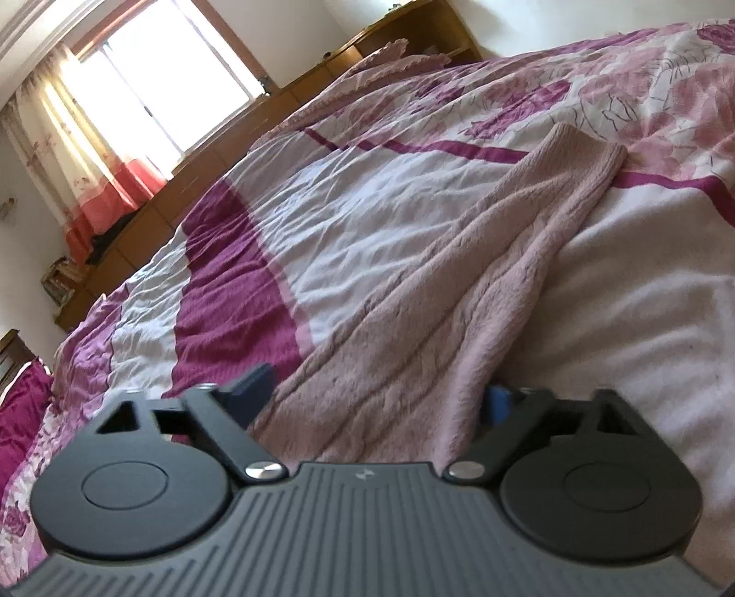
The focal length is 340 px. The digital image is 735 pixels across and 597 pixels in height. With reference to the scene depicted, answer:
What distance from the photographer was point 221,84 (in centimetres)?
221.7

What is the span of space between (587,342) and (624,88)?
19.6 centimetres

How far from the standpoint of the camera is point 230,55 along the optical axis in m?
2.115

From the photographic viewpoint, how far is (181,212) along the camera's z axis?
1.953 meters

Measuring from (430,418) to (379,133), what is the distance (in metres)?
0.461

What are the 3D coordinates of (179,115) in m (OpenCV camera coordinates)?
(-1.483, -1.350, 2.182)

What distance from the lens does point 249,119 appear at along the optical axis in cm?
198.0

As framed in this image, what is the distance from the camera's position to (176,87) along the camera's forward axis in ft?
6.781

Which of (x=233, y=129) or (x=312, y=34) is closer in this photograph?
(x=233, y=129)

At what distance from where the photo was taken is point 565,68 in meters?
0.277

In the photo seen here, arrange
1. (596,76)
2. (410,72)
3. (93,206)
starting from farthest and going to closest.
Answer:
(93,206)
(410,72)
(596,76)

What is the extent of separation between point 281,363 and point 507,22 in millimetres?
1851

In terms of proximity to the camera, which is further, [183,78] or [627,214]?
[183,78]

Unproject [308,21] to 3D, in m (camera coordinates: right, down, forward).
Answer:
(-0.480, -2.191, 2.190)

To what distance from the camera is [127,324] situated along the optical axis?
66.7cm

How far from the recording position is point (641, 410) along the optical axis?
0.282 feet

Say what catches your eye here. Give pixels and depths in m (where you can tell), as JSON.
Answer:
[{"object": "curtained window", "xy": [161, 82]}, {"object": "wrinkled quilt", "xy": [321, 220]}, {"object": "wooden cabinet", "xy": [152, 220], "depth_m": 1.898}, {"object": "cuff", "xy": [584, 152], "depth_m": 0.174}]

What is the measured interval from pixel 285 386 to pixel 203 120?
9.235 ft
